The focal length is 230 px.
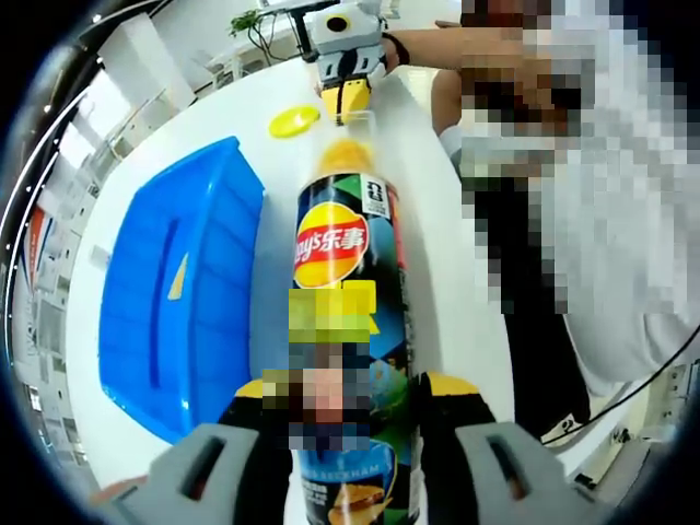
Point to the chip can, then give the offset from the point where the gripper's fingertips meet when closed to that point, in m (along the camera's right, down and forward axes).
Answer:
[337,284], offset (-0.005, -0.043, -0.028)

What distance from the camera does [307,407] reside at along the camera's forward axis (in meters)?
0.077

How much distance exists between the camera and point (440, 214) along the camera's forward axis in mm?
177

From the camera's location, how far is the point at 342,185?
0.116 m

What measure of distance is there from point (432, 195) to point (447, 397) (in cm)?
16.1

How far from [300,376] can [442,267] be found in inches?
4.90

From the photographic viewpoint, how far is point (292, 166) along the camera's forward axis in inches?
8.85

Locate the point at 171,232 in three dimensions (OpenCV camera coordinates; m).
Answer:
(-0.237, -0.044, 0.221)

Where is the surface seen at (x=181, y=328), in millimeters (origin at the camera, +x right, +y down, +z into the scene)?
(-95, 33, 95)

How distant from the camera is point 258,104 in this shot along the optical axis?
12.33 inches

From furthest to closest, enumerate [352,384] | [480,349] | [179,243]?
[179,243] > [480,349] > [352,384]

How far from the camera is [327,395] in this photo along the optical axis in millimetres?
79

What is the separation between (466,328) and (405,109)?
25.8cm

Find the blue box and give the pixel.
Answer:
[181, 295]

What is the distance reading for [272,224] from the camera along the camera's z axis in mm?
200

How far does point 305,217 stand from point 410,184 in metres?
0.116

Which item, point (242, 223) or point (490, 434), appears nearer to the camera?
point (490, 434)

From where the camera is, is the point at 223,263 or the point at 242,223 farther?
the point at 242,223

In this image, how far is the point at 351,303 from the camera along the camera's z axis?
9.3 centimetres
